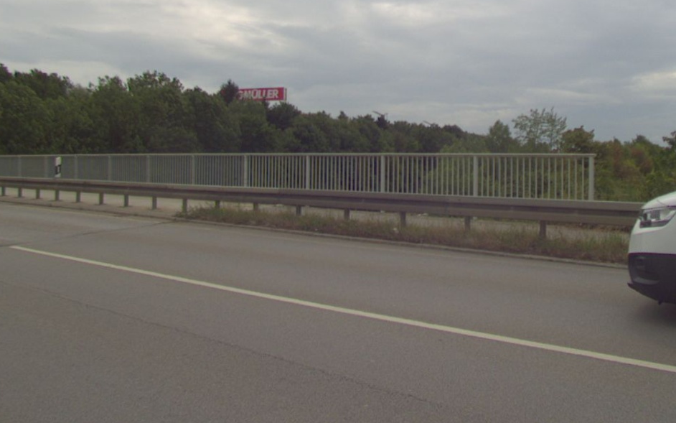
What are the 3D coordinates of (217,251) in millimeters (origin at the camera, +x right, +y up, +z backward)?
(-1747, -550, -10698)

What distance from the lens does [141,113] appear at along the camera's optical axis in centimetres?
7692

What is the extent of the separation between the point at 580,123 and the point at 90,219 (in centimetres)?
4190

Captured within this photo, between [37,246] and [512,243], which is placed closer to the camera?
[512,243]

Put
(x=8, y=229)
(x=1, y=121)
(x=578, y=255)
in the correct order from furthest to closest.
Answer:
(x=1, y=121)
(x=8, y=229)
(x=578, y=255)

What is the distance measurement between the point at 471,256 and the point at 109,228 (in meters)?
7.37

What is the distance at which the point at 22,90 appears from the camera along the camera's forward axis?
66447 millimetres

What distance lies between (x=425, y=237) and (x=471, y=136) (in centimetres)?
2821

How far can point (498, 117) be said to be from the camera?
4464 cm

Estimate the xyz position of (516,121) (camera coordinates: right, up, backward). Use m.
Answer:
(11.30, 5.46, -44.24)

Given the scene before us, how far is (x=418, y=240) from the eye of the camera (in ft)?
36.0

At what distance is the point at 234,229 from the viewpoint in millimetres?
13600

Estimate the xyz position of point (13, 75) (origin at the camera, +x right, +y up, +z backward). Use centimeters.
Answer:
(-3378, 1392, -7630)

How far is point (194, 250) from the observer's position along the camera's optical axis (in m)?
11.0

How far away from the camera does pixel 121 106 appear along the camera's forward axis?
75437 millimetres

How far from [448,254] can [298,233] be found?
11.4ft

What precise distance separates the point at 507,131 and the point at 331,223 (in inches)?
1295

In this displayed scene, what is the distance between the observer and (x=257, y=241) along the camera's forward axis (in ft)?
38.4

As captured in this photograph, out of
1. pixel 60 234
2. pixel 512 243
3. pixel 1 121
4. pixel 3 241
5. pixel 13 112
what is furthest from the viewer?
pixel 13 112

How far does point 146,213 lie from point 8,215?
3341 millimetres

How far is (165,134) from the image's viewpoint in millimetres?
80890

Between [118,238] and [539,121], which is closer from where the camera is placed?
[118,238]
